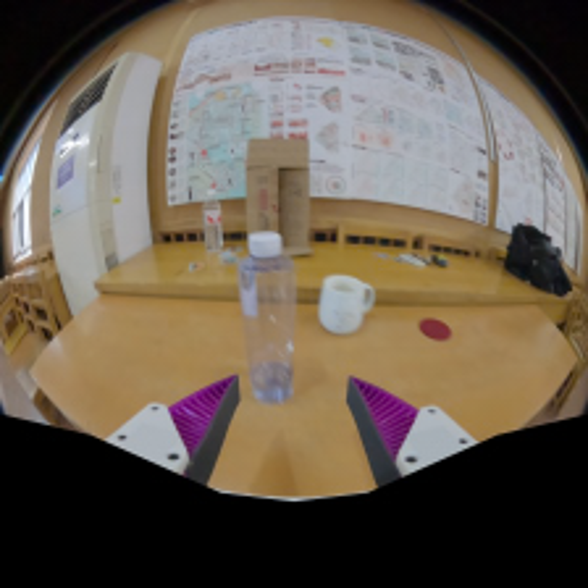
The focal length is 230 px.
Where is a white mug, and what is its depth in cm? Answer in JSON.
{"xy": [345, 303], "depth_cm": 42.5}
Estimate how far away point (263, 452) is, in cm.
23.6
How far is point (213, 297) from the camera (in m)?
0.574
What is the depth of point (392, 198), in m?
0.883
